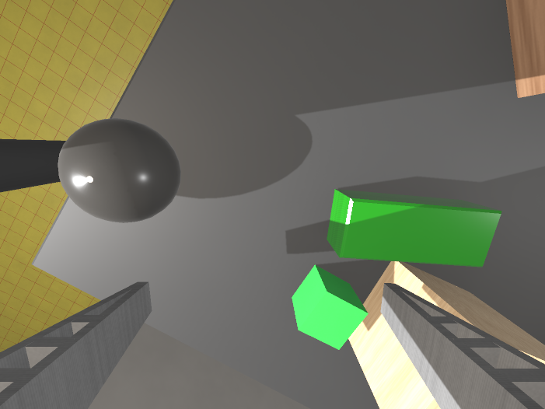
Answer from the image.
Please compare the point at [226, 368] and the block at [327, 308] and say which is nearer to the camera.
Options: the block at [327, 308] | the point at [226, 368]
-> the block at [327, 308]
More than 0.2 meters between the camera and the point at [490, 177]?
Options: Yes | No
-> No
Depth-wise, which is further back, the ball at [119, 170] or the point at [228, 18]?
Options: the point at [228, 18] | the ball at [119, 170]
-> the point at [228, 18]
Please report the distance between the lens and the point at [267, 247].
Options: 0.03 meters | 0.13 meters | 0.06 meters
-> 0.13 meters
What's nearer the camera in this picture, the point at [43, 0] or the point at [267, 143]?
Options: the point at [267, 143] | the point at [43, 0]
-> the point at [267, 143]
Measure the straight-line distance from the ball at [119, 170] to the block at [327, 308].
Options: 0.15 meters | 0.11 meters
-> 0.11 meters
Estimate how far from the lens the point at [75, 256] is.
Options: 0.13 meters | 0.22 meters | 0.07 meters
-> 0.13 meters
